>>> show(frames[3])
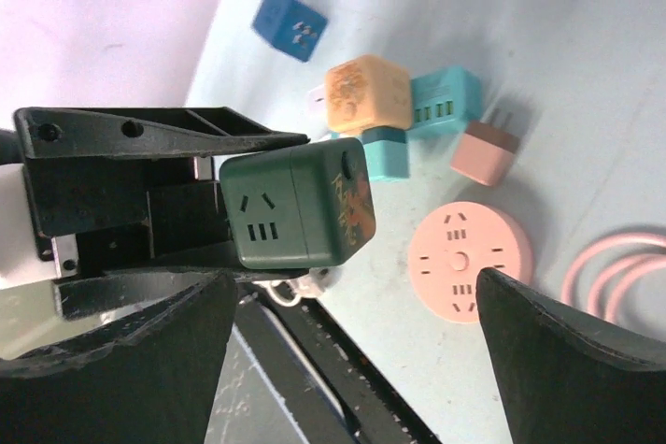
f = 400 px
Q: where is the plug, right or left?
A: right
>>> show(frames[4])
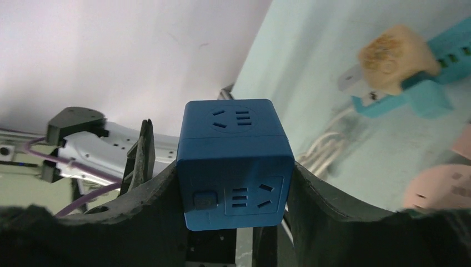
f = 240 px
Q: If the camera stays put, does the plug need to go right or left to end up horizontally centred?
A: left
